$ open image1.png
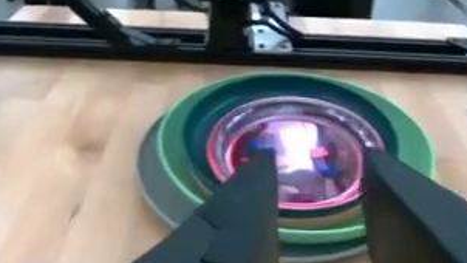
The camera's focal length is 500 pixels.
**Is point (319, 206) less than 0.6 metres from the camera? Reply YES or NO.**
YES

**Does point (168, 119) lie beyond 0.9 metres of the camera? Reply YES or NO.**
NO

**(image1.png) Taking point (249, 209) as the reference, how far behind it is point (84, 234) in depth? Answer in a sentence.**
The depth of point (84, 234) exceeds that of point (249, 209) by 0.332 metres.

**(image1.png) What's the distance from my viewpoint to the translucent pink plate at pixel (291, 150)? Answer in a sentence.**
The distance from the camera to the translucent pink plate at pixel (291, 150) is 0.452 metres.

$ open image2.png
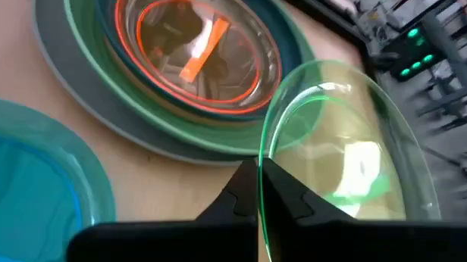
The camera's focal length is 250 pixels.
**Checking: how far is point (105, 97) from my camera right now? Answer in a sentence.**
Along the camera's viewing axis, point (105, 97) is 0.167 metres out.

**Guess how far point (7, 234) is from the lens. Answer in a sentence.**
Point (7, 234) is at a depth of 0.125 metres.

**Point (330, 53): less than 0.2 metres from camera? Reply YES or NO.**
NO

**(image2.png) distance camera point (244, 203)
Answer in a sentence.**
The camera sees point (244, 203) at a depth of 0.066 metres.

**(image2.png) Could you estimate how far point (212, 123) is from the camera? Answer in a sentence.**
In camera coordinates, point (212, 123) has a depth of 0.187 metres.

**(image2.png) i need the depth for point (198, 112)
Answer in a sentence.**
The z-distance from the camera to point (198, 112) is 0.180 metres.

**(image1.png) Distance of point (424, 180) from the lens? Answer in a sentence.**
The z-distance from the camera to point (424, 180) is 0.085 metres.

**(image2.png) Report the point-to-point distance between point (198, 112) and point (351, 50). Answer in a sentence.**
As the crow flies, point (198, 112) to point (351, 50) is 0.383 metres.

